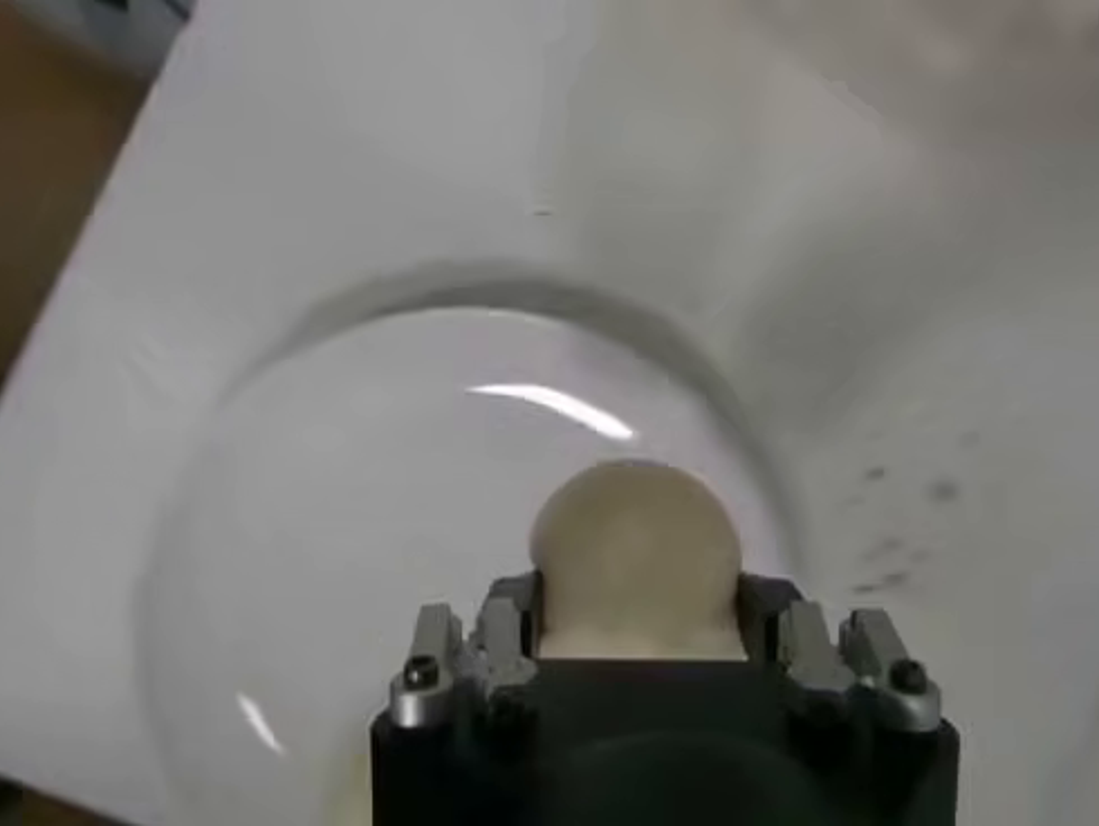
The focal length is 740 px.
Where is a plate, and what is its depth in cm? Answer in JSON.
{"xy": [306, 539], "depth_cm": 37.5}
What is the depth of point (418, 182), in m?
0.365
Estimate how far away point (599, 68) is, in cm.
37.0
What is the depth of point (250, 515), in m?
0.370
